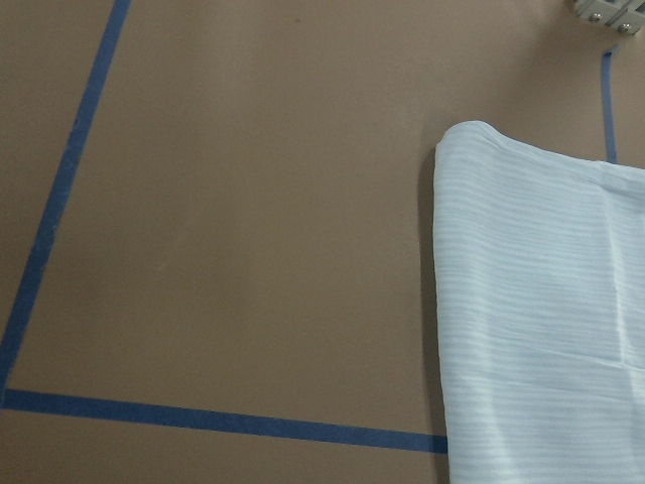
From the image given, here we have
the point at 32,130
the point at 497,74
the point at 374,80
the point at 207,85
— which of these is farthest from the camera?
the point at 497,74

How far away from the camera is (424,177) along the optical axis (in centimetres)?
33.1

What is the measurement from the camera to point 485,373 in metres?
0.294

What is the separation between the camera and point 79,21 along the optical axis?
0.303m

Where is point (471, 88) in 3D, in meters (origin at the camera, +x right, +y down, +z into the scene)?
(0.115, -0.122, 0.365)

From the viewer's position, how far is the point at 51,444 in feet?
0.764

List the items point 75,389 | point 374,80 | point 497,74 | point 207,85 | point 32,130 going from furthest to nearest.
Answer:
1. point 497,74
2. point 374,80
3. point 207,85
4. point 32,130
5. point 75,389

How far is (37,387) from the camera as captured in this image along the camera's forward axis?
23.8 cm

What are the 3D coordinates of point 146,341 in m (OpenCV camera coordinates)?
(-0.097, 0.053, 0.257)

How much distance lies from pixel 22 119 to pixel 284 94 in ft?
0.529

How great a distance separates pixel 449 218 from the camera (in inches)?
12.64

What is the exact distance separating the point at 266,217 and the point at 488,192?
0.163m

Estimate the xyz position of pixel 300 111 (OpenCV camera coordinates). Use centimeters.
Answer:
(-1.5, -9.2, 32.2)

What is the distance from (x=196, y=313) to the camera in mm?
267

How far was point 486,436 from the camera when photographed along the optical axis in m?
0.281

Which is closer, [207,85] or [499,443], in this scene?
[499,443]

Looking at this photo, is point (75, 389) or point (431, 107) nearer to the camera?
point (75, 389)

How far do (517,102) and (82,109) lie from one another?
315 millimetres

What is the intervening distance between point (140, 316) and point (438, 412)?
7.21 inches

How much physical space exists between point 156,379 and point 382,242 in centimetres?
15.8

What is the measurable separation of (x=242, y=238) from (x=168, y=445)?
12.0 centimetres

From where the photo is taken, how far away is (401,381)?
283 mm

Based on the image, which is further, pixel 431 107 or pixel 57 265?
pixel 431 107
